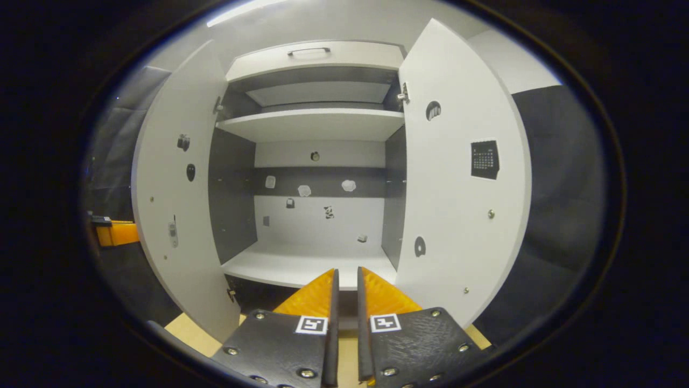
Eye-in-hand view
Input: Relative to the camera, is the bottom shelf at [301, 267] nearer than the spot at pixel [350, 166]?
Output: yep
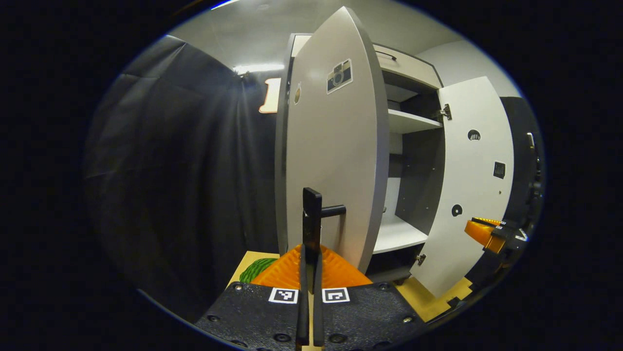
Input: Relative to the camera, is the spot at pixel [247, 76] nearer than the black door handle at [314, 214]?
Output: nope
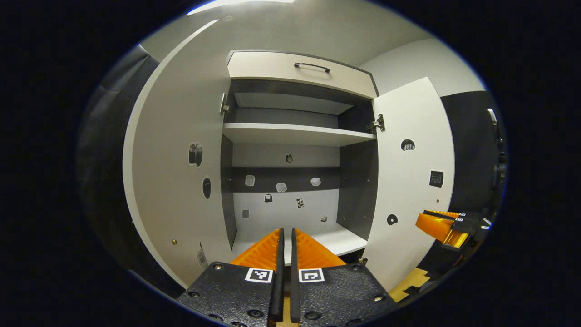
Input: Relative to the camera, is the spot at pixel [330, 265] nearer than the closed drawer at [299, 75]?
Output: yep
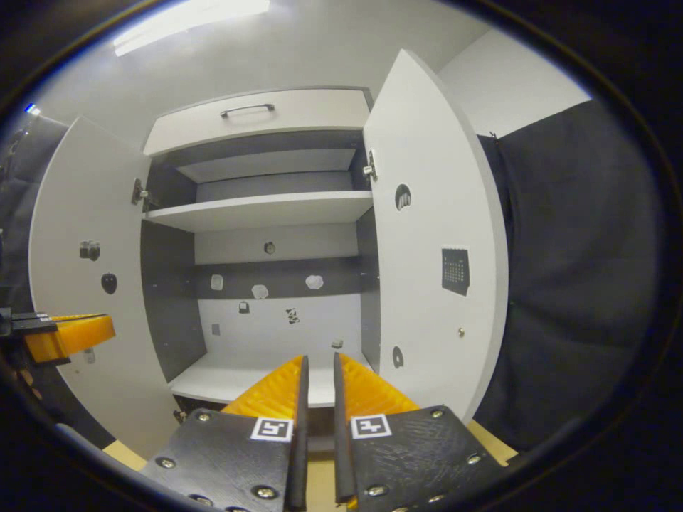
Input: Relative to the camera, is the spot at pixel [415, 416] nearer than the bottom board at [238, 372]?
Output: yep
